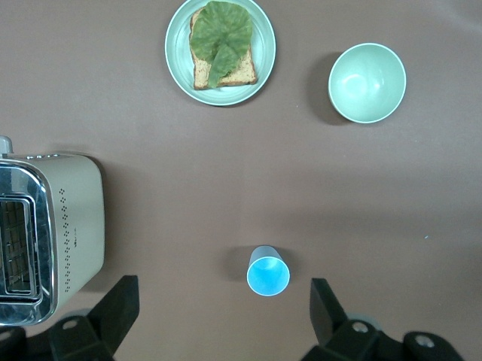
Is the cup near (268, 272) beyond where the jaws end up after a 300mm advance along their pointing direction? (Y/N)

Y

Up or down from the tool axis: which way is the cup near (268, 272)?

down

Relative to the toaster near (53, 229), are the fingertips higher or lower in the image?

lower

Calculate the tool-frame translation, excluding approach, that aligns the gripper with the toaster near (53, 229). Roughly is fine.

left 26cm; down 3cm

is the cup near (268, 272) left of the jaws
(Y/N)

N

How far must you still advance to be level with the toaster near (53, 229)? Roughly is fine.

25cm

